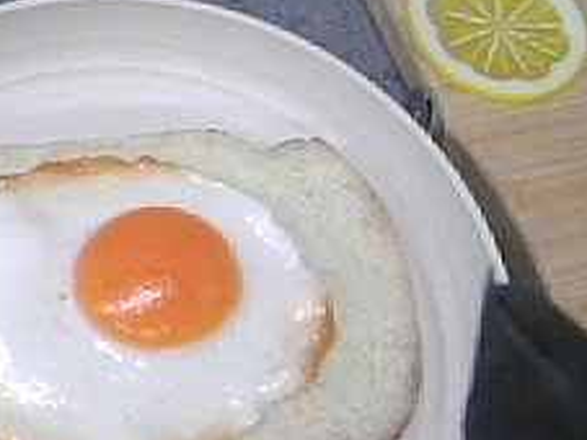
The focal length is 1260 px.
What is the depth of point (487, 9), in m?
0.40
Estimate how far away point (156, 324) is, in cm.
31.0
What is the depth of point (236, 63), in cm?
37.4
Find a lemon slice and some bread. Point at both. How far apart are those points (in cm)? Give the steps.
Lemon slice: pixel (495, 24), depth: about 39.5 cm
Bread: pixel (345, 418), depth: about 31.3 cm
Gap across the image: about 11.4 cm
Depth gap = 39.5 - 31.3 = 8.2 cm
Distance = sqrt(gap across the image^2 + depth gap^2) = sqrt(11.4^2 + 8.2^2) = 14.0 cm
